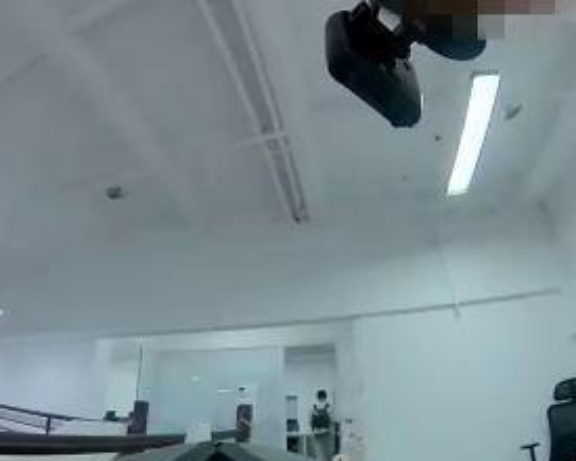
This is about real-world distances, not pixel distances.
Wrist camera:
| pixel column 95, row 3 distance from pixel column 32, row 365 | 503.8 centimetres |
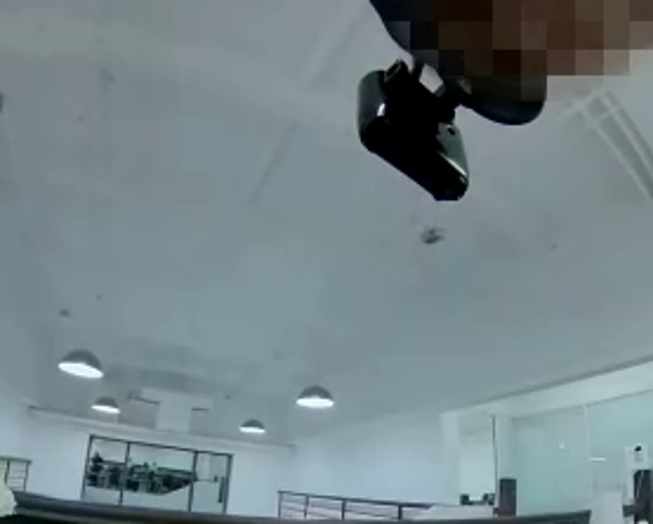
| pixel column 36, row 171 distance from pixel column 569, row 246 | 489.8 centimetres |
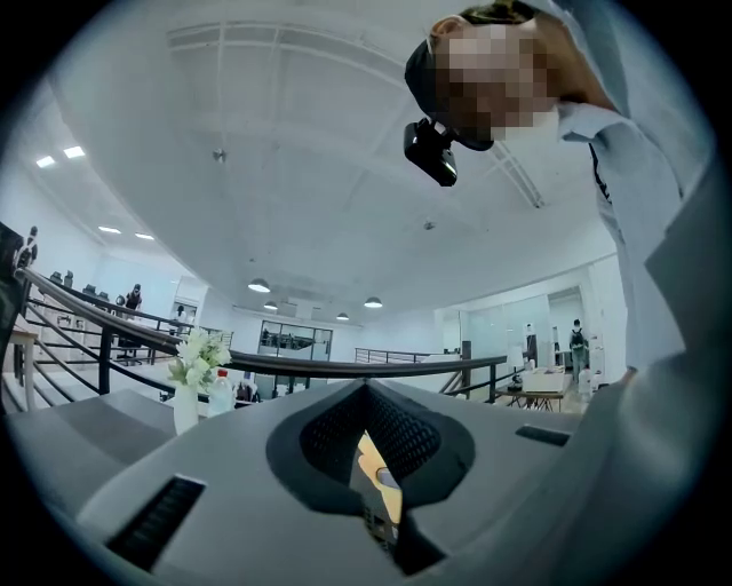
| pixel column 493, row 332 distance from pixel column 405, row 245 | 350.4 centimetres |
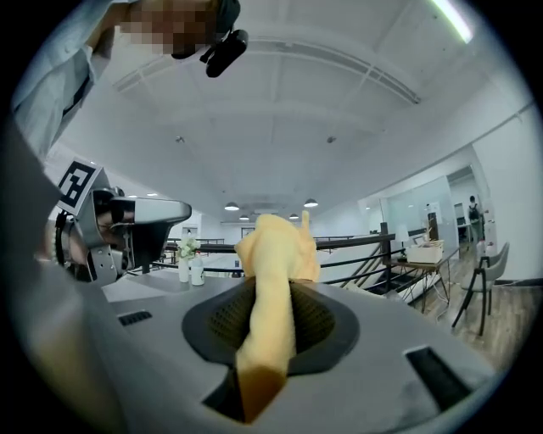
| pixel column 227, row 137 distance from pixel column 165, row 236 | 343.9 centimetres |
